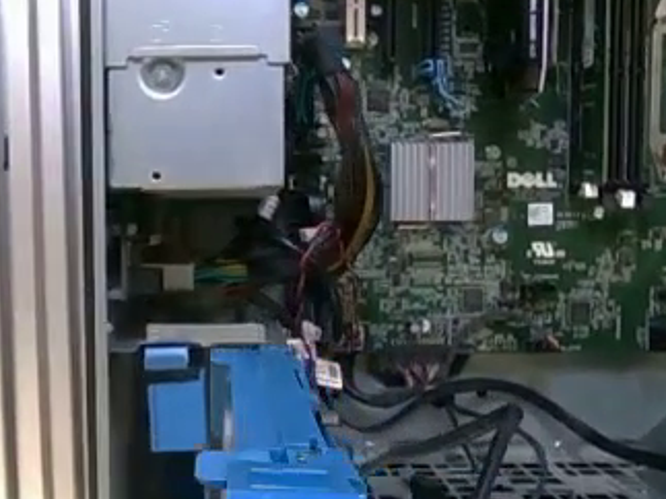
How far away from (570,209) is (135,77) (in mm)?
267

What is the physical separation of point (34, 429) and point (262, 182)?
0.256 m

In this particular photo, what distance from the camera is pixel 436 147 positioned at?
17.80 inches

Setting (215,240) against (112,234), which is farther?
(215,240)

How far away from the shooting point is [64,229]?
0.461m

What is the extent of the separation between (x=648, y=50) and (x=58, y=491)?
1.356 feet

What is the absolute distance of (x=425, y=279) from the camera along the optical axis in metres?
0.460

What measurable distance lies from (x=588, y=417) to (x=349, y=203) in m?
0.206

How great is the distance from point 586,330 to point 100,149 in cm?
29.9

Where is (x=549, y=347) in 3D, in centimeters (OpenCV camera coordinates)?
(11.7, 5.5, 47.0)

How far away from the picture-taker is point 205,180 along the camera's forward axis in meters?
0.298

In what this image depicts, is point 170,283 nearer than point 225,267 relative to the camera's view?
Yes

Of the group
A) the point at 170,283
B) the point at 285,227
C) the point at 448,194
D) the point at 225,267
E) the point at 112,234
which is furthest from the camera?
the point at 448,194

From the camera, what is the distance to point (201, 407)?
12.09 inches

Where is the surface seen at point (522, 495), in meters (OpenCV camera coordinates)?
(0.092, 0.121, 0.413)

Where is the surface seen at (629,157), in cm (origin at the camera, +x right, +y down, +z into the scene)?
(15.6, -4.8, 46.6)

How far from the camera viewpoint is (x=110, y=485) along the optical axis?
0.306 metres

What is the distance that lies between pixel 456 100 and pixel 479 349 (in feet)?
0.448

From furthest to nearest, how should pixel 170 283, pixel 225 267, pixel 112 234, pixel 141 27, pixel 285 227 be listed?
1. pixel 285 227
2. pixel 225 267
3. pixel 170 283
4. pixel 112 234
5. pixel 141 27

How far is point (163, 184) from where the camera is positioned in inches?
11.68

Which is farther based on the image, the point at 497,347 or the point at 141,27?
the point at 497,347

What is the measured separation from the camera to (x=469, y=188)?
0.454m

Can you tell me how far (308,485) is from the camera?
12.3 cm
